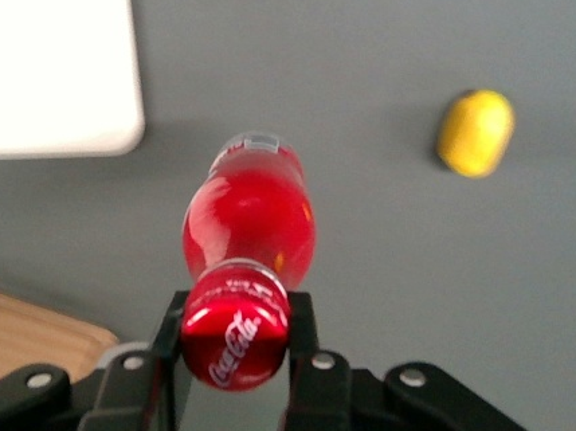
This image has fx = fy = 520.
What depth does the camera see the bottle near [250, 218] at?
It's roughly 17.8 centimeters from the lens.
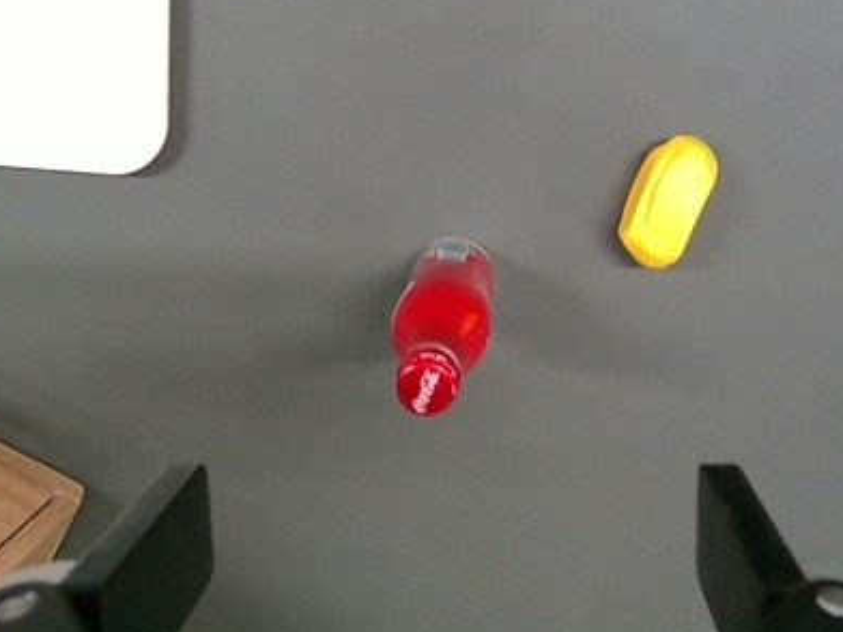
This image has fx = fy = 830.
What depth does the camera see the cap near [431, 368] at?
It's roughly 36.3 centimeters from the lens.
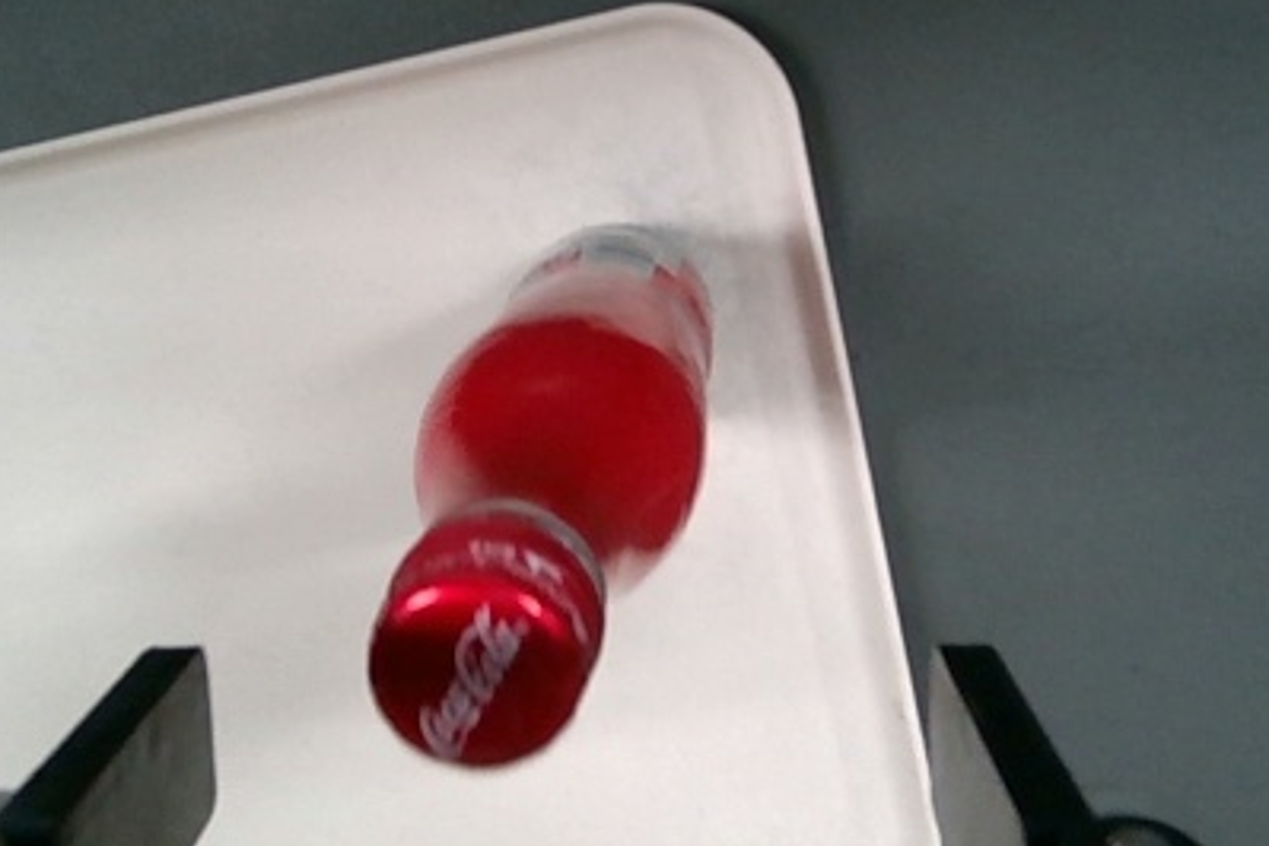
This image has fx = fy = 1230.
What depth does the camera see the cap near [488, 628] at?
It's roughly 14.6 centimeters from the lens.
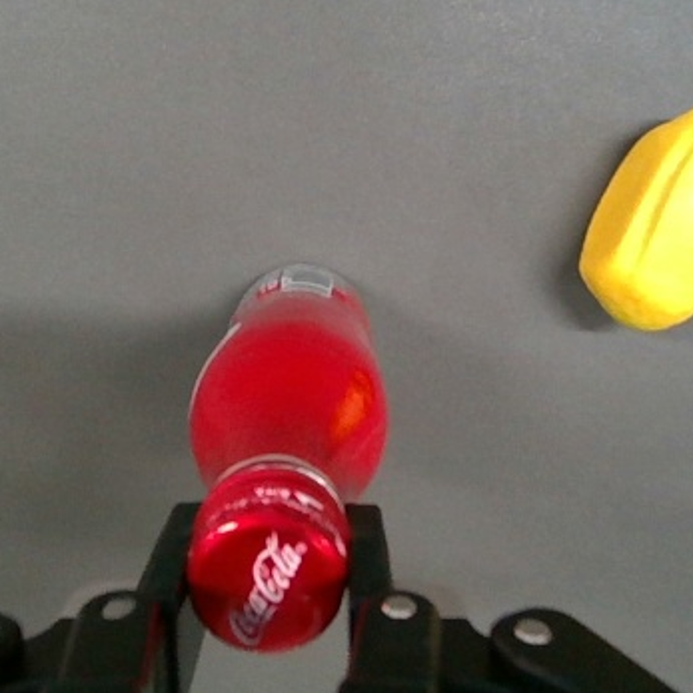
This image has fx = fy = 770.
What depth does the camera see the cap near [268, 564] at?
It's roughly 12.6 centimeters from the lens.
